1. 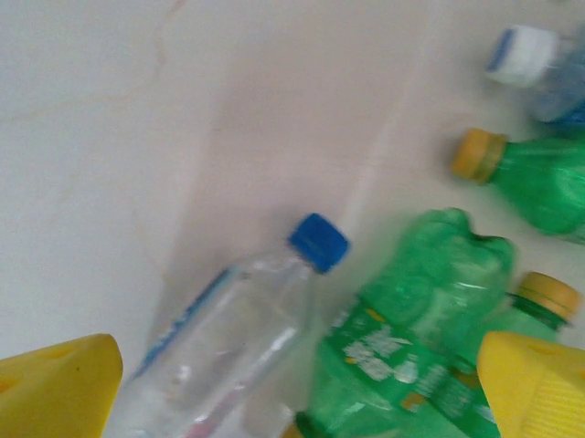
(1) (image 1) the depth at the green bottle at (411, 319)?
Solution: About 17.3 cm
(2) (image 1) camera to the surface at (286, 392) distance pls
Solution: About 22.5 cm
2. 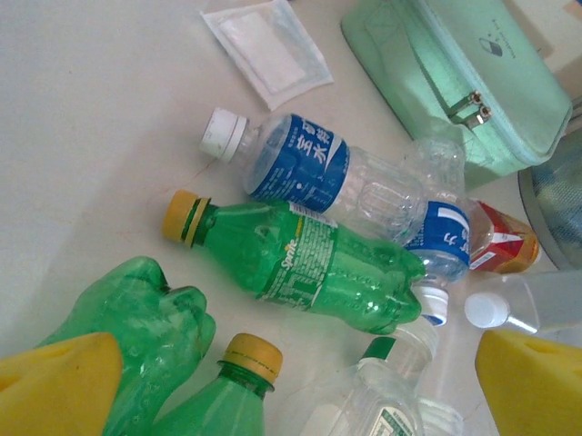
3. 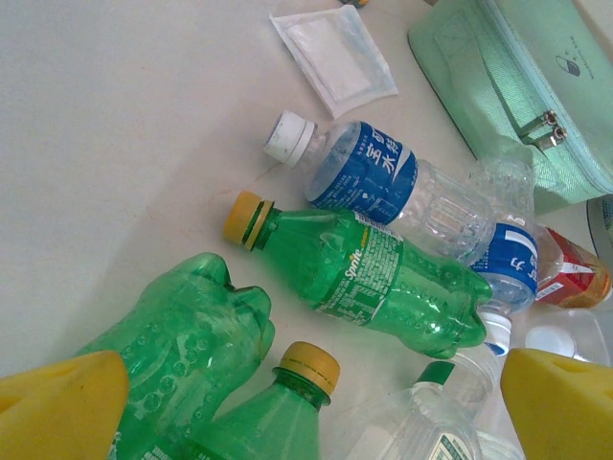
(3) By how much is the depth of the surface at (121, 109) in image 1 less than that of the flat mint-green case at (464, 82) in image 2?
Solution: 10.7 cm
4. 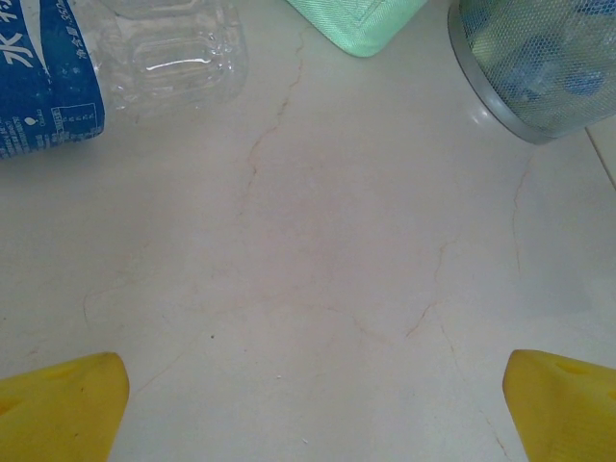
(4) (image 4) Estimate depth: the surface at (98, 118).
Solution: About 15.1 cm
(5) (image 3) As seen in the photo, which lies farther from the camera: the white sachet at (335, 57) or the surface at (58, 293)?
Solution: The white sachet at (335, 57)
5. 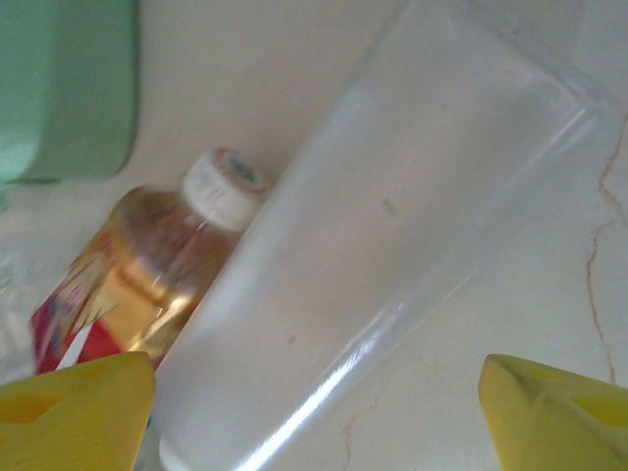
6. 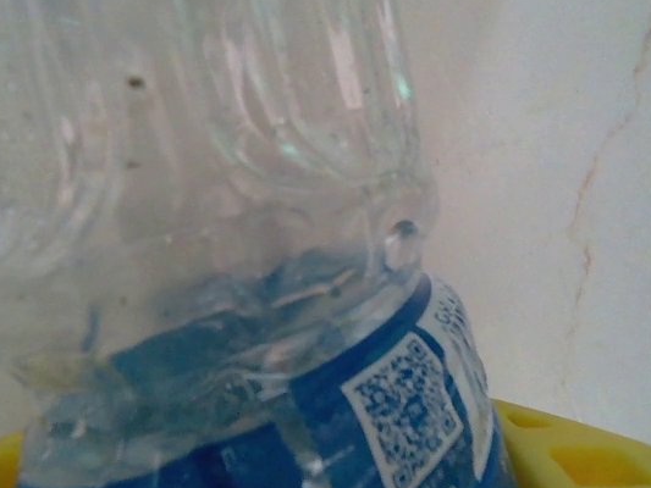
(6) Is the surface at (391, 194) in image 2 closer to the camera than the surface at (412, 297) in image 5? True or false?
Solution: False
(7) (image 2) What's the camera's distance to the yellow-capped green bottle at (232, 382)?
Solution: About 17.3 cm
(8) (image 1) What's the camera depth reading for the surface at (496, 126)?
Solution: About 23.2 cm
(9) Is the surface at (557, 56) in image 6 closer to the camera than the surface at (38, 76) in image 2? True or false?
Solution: True
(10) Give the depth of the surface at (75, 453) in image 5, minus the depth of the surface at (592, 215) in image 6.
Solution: -5.7 cm
